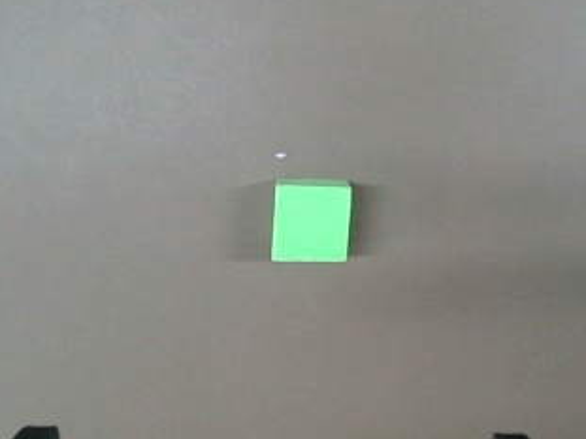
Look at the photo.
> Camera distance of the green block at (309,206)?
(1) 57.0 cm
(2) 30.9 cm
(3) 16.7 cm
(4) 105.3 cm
1
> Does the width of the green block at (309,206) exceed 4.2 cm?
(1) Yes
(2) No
1
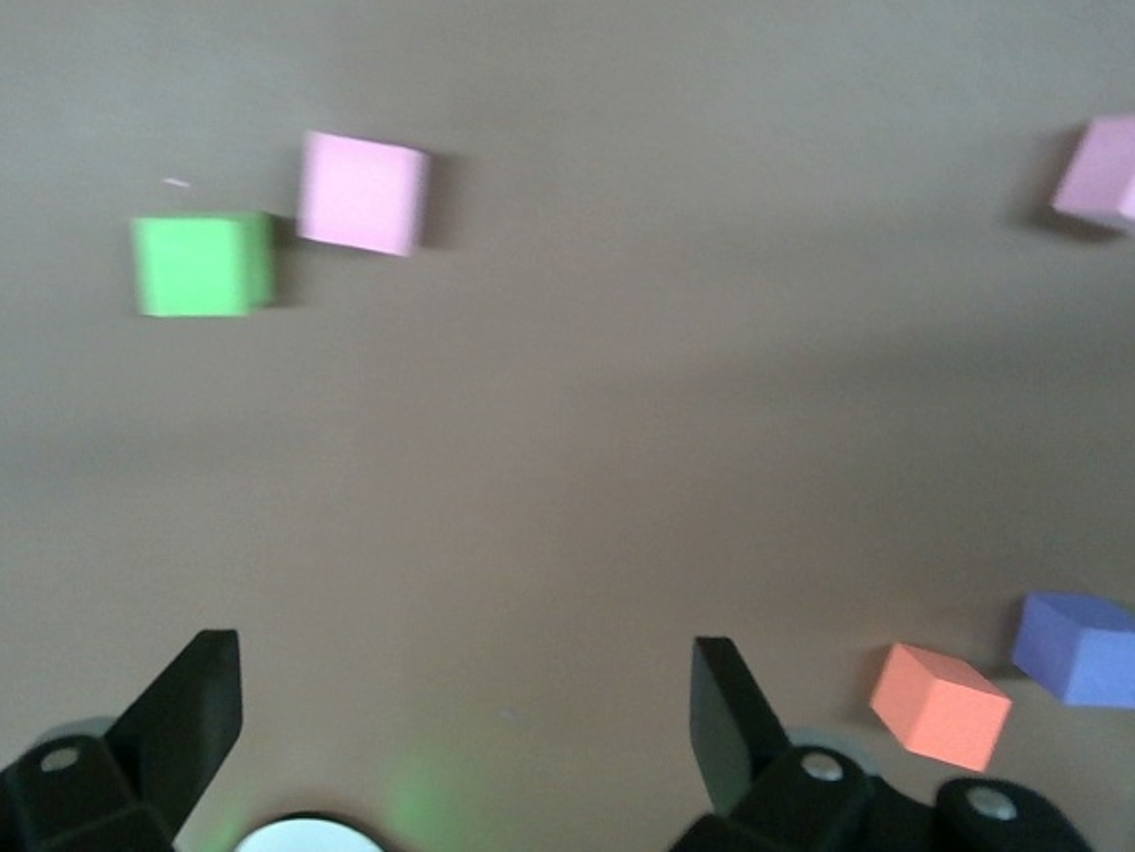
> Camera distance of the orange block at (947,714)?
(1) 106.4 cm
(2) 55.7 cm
2
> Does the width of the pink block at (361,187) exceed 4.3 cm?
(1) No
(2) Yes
2
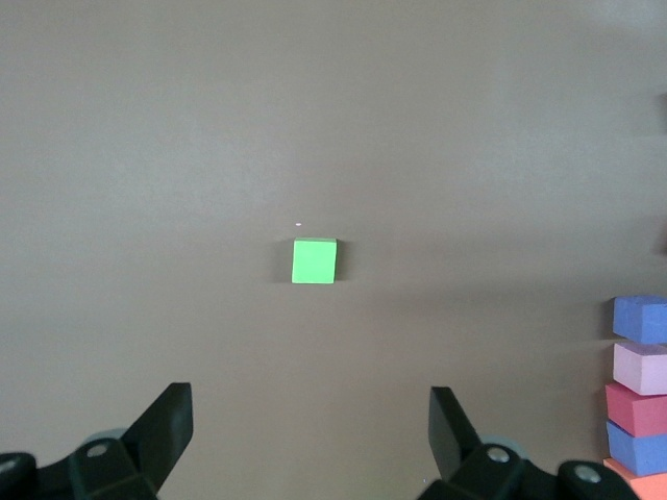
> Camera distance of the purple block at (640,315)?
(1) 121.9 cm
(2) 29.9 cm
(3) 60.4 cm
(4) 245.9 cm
3
